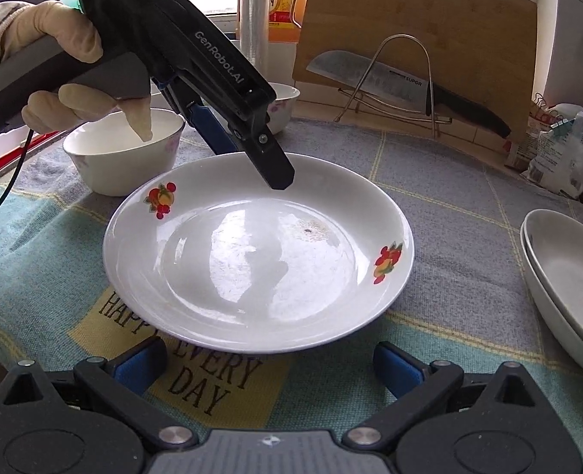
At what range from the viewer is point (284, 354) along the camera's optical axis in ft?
0.493

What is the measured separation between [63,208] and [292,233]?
0.211 meters

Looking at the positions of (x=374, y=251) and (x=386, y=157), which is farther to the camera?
(x=386, y=157)

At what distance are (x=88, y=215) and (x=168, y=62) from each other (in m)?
0.147

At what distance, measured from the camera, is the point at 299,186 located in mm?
248

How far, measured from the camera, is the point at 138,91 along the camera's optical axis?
17.1 cm

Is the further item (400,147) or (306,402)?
(400,147)

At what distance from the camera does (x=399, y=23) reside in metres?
0.371

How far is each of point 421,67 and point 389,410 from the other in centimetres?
45.3

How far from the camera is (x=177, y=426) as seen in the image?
5.5cm

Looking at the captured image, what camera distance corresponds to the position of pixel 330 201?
0.237 meters

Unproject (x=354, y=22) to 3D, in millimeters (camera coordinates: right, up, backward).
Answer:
(96, 318, -389)

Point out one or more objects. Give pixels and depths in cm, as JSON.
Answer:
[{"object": "cutting board", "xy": [415, 33], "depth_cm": 36.9}]

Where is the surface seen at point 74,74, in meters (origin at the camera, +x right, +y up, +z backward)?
(-0.126, 0.102, -0.141)

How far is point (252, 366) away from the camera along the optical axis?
143 millimetres

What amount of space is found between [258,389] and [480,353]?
0.129m

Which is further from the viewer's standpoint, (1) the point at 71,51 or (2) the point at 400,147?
(2) the point at 400,147

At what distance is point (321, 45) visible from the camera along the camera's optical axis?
1.359 feet
